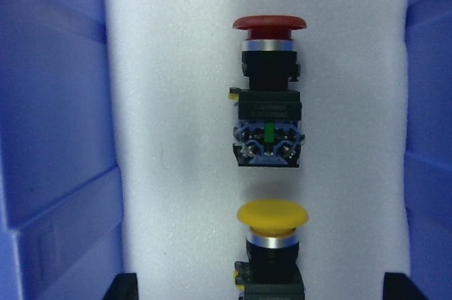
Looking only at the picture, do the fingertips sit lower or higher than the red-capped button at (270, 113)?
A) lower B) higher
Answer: A
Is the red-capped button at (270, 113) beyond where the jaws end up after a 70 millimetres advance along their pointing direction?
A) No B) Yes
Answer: A
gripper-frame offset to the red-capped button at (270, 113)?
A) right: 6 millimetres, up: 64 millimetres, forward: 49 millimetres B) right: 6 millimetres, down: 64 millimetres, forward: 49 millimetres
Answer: A
